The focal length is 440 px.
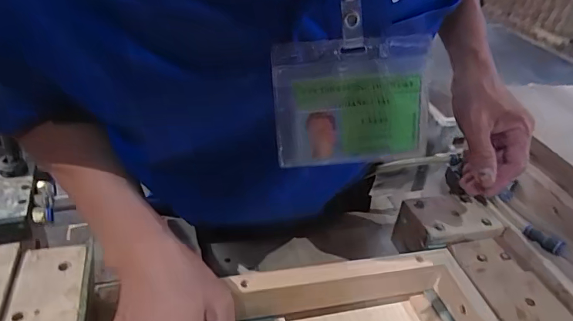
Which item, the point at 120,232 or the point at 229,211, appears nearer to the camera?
the point at 120,232

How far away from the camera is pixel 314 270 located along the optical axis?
17.70 inches

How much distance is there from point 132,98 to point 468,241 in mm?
393

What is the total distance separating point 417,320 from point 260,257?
0.192 metres

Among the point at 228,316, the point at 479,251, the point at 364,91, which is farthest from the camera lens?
the point at 479,251

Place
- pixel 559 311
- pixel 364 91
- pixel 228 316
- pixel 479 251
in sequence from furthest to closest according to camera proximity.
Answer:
pixel 479 251
pixel 559 311
pixel 228 316
pixel 364 91

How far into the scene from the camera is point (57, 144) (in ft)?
1.289

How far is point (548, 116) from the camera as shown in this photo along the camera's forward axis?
55.3 cm

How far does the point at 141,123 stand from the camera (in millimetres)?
324

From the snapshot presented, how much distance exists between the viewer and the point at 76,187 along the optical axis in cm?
40.5

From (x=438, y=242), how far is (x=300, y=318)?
6.89 inches

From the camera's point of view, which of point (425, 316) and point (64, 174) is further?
point (425, 316)

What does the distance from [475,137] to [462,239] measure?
11.9cm

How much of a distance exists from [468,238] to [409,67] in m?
0.302

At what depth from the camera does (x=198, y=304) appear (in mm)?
350

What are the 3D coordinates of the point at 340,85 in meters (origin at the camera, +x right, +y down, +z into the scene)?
(0.035, -0.049, 0.284)

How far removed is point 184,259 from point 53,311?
5.00 inches

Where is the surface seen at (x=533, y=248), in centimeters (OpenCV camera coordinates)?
(27.1, 9.7, 48.1)

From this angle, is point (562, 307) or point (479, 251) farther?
point (479, 251)

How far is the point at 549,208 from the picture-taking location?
0.524m

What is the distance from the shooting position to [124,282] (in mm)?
371

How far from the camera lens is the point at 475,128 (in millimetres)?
468

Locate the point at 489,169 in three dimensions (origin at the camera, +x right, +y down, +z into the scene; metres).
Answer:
(0.216, 0.010, 0.468)
